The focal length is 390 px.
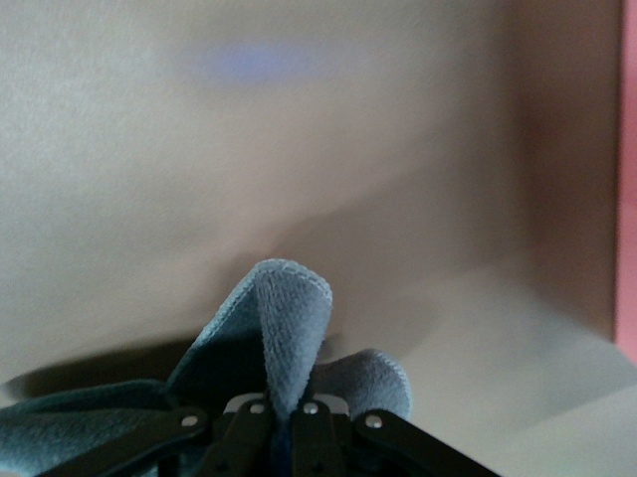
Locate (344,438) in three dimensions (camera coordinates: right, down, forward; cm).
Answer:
(0.7, 5.7, 10.9)

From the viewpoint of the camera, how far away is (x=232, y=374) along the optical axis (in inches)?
7.03

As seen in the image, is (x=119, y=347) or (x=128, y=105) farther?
(x=119, y=347)

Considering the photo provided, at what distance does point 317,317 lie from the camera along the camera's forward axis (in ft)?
0.456

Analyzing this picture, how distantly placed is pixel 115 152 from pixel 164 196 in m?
0.025

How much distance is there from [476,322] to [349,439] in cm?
14.1

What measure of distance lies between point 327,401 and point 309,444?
1.35 inches

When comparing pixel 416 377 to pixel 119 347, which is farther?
pixel 416 377

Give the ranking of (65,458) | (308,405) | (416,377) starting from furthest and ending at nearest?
(416,377) > (65,458) > (308,405)

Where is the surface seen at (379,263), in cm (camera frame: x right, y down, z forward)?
(3.0, 1.2, 19.5)

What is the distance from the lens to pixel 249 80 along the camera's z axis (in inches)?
5.86

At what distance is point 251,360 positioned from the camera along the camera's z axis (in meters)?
0.175

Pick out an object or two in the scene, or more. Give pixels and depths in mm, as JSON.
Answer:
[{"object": "cloth", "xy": [286, 307], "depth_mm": 136}]

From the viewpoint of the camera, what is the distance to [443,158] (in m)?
0.176

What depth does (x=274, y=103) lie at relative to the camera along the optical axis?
154 mm

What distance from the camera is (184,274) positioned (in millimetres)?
180

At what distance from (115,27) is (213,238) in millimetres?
87

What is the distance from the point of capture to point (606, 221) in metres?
0.207
